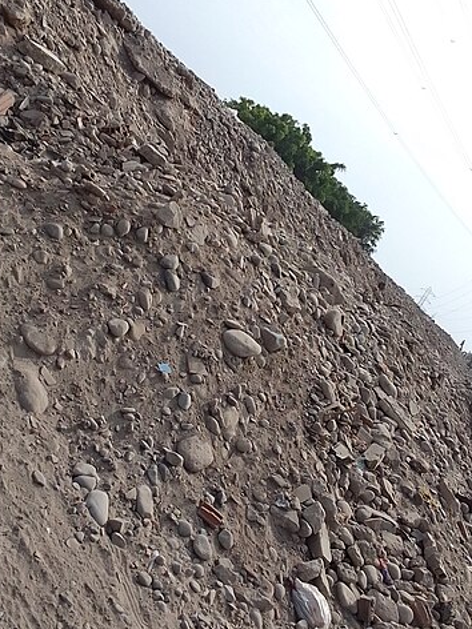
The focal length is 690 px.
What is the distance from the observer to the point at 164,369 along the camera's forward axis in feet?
13.8

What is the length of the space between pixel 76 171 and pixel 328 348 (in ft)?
7.99

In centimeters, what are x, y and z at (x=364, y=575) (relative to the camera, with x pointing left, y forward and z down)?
(-79, 424, 160)

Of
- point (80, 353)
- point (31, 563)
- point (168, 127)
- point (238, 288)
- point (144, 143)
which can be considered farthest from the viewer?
point (168, 127)

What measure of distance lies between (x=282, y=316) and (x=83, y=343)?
5.93 ft

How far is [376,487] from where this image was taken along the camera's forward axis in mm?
4909

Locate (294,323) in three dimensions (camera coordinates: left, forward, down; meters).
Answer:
(-0.45, 5.39, 0.07)

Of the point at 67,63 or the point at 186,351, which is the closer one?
the point at 186,351

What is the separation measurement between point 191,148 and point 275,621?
6.25 meters

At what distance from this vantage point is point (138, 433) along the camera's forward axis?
386 centimetres

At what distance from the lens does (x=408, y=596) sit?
4363 mm

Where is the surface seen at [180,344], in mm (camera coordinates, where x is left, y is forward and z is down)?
(351, 4395, 190)

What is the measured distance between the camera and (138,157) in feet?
18.3

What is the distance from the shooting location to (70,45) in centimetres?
725

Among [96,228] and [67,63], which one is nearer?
[96,228]

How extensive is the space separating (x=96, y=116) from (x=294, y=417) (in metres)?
3.13

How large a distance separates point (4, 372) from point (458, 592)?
3445 mm

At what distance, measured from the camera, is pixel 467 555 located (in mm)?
5371

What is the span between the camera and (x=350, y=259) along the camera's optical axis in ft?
35.7

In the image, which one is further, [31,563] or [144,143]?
[144,143]

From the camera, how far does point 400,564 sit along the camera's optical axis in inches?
180

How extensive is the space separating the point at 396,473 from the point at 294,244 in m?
2.79

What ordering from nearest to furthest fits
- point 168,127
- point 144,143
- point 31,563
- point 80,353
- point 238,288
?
point 31,563 → point 80,353 → point 238,288 → point 144,143 → point 168,127
